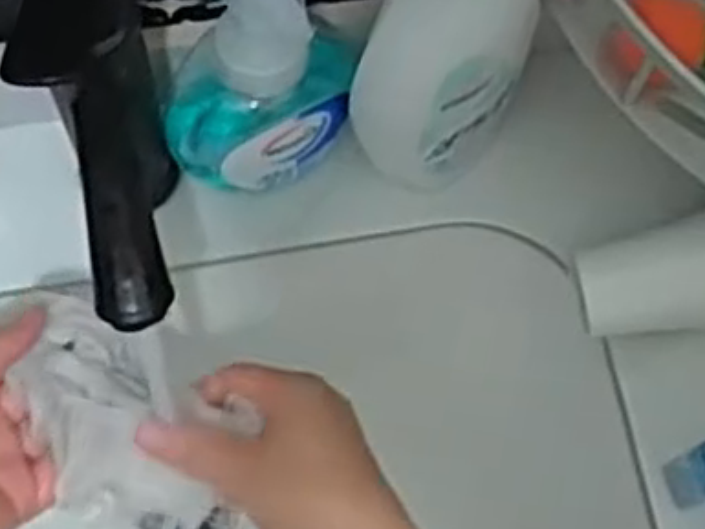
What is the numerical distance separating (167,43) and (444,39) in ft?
0.510

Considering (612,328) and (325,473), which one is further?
(612,328)

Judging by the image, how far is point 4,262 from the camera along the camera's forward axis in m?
0.614

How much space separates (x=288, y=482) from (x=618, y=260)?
0.626ft

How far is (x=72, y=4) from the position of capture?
394mm

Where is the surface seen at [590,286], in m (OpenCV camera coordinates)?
(0.110, 0.010, 0.561)

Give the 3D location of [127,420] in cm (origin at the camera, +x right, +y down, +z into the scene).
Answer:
(-9.7, 6.7, 51.1)

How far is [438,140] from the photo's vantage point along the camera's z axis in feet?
1.757

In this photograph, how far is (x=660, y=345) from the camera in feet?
1.878

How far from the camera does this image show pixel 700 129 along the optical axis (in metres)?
0.499

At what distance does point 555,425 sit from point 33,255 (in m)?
0.317

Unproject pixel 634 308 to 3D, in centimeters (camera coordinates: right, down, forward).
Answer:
(13.1, 2.0, 56.4)

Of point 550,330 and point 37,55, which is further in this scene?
point 550,330

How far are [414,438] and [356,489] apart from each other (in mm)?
309

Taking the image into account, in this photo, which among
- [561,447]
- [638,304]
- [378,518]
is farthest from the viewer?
[561,447]

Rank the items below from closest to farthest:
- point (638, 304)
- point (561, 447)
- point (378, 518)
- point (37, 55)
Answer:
point (37, 55) → point (378, 518) → point (638, 304) → point (561, 447)

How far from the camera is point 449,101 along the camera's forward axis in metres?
0.507

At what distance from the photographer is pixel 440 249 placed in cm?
78.1

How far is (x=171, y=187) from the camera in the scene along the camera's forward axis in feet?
1.939

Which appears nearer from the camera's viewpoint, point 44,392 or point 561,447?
point 44,392

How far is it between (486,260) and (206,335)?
0.204m

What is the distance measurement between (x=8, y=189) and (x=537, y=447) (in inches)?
13.52

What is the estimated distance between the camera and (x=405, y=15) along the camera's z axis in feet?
1.554
